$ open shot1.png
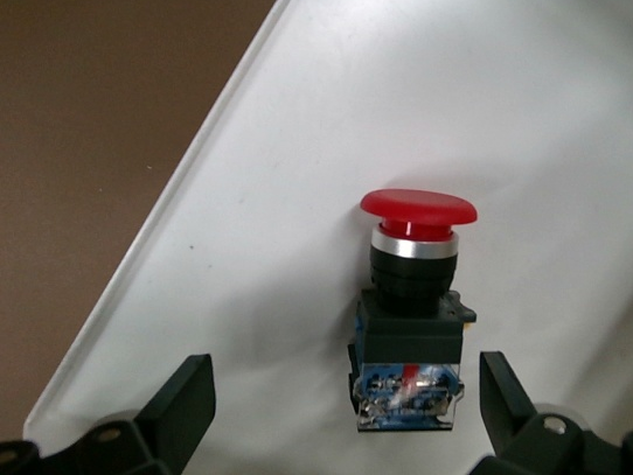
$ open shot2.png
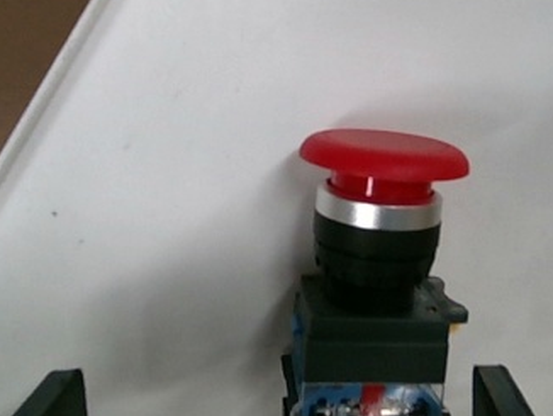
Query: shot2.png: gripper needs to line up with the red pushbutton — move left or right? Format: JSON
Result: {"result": "right"}
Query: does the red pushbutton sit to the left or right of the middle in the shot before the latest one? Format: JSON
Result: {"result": "right"}
